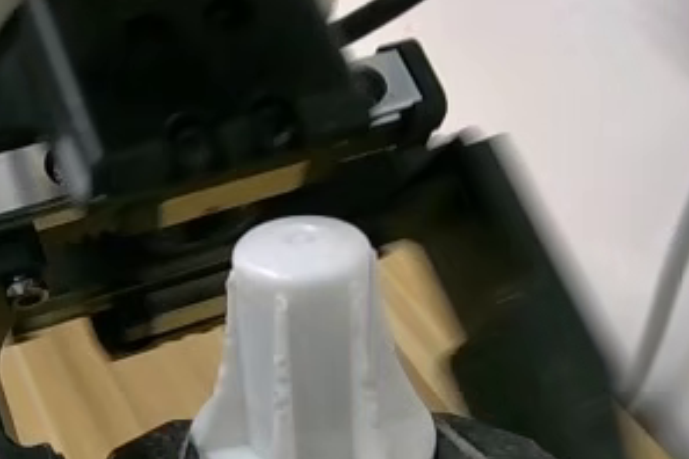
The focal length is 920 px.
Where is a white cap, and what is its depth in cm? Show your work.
Location: (312, 434)
Edge pixels: (193, 433), (434, 433)
Apparent size = 434 - 193 = 241 px
Real size ~ 2.4 cm
Distance from the camera = focal length * real size / apparent size = 920 * 2.4 / 241 = 9.2 cm
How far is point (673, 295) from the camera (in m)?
0.309
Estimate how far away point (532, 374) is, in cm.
12.6
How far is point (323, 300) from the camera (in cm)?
8.2
